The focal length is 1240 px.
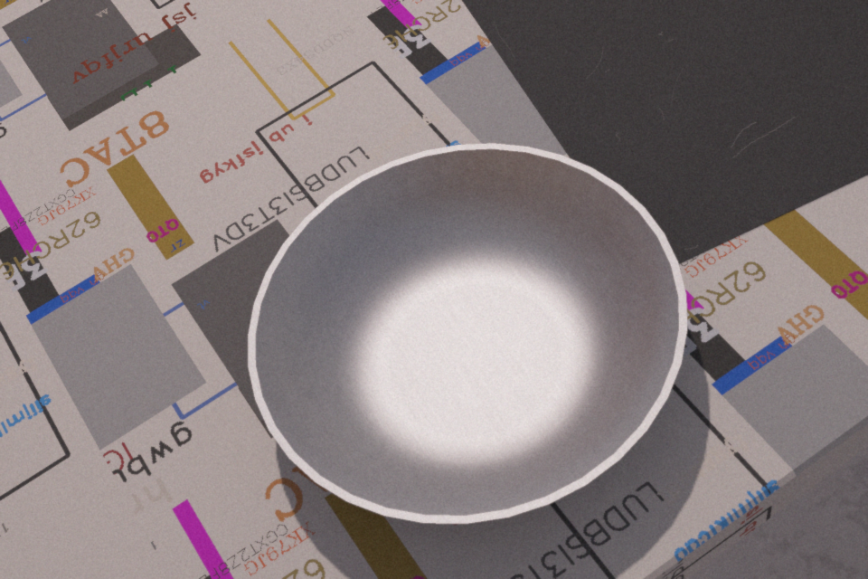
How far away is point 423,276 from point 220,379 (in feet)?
0.324

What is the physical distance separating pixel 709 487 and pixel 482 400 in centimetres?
9.6

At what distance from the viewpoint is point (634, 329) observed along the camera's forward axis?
498mm

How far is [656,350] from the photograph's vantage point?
1.577 feet

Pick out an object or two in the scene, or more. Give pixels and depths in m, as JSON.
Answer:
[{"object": "bowl", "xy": [467, 333], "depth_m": 0.523}]

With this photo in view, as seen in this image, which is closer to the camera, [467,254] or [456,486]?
[456,486]

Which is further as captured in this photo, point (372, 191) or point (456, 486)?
point (372, 191)

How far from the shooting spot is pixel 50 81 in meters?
0.655

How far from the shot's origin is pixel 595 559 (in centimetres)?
46.5

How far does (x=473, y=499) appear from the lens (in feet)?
1.529

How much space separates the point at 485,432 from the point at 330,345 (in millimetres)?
77

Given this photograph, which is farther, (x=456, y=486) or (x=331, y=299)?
(x=331, y=299)

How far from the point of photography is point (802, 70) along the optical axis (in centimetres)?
57.5

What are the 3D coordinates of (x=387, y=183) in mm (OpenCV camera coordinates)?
(-20, -46, 538)

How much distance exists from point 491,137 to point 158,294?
0.560 ft

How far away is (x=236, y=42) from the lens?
2.126 feet

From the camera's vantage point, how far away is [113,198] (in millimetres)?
603

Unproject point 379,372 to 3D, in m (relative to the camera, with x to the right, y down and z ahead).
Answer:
(-0.023, 0.035, 0.520)
